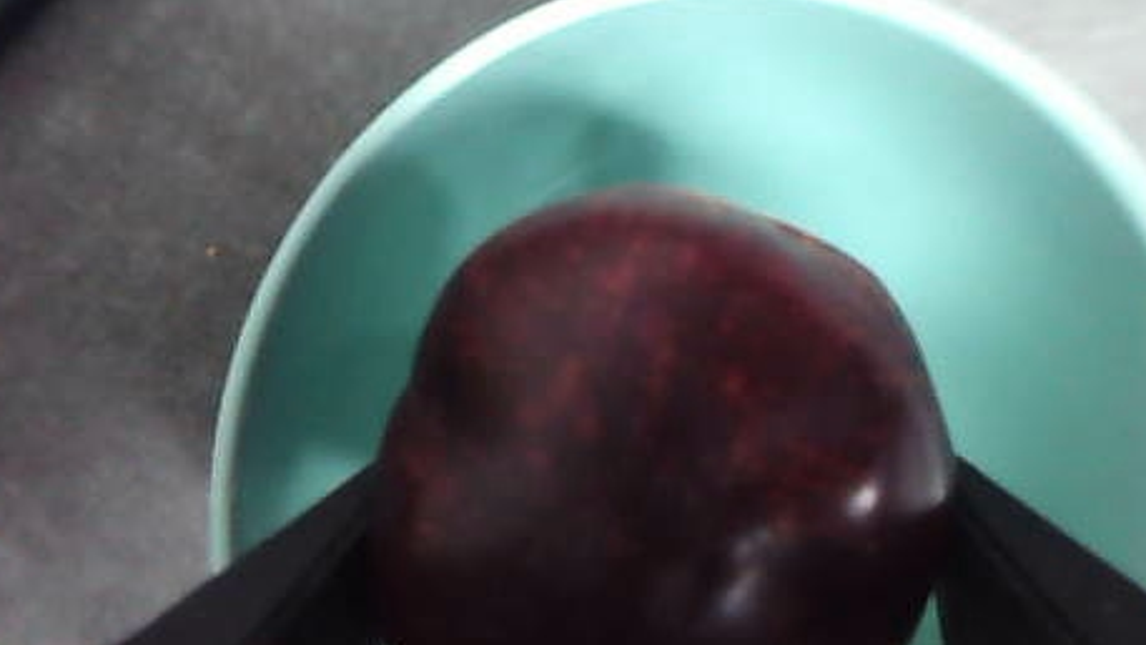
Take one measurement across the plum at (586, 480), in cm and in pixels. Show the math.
True size ≈ 5.1 cm
Opposite edges: (394, 407), (921, 610)
Apparent size = √((921 − 394)² + (610 − 407)²) = 565 px
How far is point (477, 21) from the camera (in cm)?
18.7
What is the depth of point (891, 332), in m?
0.11
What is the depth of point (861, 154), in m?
0.16
